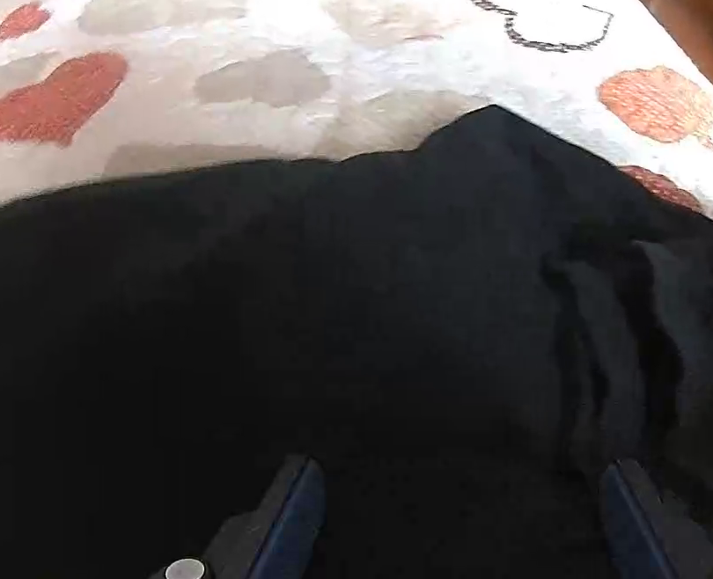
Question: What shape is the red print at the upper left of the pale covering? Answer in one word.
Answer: Heart

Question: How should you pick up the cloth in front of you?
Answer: Pinch a raised fold and lift gently.

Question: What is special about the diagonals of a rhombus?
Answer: The diagonals of a rhombus bisect each other at right angles.

Question: For the log: distance between the point at x=698, y=495 and the spot near x=306, y=371 in millimeters? Leave out the unit.
Answer: 122

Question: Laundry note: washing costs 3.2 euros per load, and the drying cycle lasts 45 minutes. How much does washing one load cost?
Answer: 3.2 euros

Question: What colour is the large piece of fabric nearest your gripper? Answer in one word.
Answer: Black

